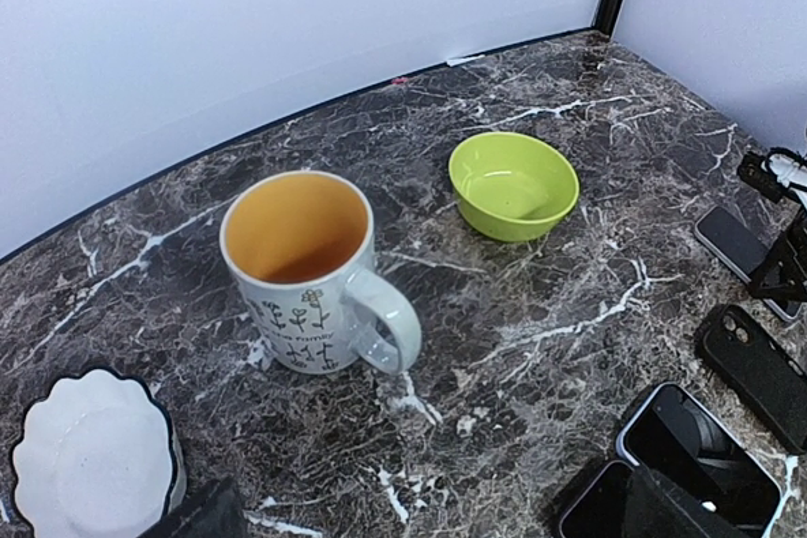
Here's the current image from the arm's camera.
Q: Tell me the sideways offset of the dark phone @ x=734, y=346 relative to the end effector. A rough figure will do.
A: 271 millimetres right
Q: Say how far the tool tip is from the black phone @ x=674, y=436. A rough figure will do.
A: 282 millimetres
Q: Hey, is the white scalloped dish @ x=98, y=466 within 100 millimetres of your fingertips right now?
A: no
Q: How far does the hand have to reach forward to get level with the orange-lined mug? A rough figure will do.
A: 224 millimetres
Q: How much farther forward along the tool axis is the dark phone @ x=734, y=346 than the fingertips? A rough figure will do.
A: 228 millimetres
Q: How big is the sideways gap from the hand to the orange-lined mug, and which way? A rough figure will do.
A: 91 millimetres left
